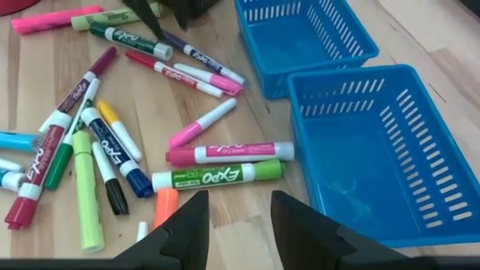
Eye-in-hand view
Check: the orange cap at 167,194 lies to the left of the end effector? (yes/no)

yes

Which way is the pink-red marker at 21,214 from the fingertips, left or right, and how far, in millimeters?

left by 182 millimeters

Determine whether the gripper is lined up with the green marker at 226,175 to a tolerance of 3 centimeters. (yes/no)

no

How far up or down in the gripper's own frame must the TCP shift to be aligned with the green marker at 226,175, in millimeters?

down by 49 millimeters

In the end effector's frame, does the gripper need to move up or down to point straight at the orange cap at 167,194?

down

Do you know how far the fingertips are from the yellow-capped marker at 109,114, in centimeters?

22.7 centimeters

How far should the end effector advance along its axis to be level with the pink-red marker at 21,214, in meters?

0.109 meters

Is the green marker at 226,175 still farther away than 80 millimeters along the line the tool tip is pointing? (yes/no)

yes

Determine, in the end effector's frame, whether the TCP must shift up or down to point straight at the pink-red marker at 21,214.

down

